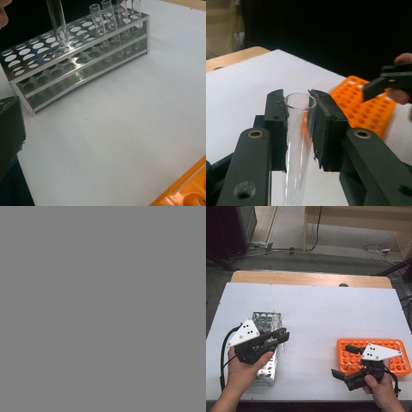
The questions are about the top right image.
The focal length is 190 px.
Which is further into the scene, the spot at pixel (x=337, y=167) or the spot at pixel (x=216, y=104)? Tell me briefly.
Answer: The spot at pixel (x=216, y=104) is the farther one.
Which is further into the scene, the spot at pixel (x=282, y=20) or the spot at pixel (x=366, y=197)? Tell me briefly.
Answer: The spot at pixel (x=282, y=20) is the farther one.
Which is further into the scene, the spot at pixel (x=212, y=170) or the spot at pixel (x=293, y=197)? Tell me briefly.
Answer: The spot at pixel (x=293, y=197) is the farther one.
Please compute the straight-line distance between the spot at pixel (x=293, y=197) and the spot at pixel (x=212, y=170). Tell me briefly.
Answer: Estimated: 5.3cm.
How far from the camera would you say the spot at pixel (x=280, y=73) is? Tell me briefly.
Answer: The spot at pixel (x=280, y=73) sits about 54.0cm away.
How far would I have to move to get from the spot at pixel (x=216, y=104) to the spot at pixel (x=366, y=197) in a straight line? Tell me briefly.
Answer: 37.1cm or so.
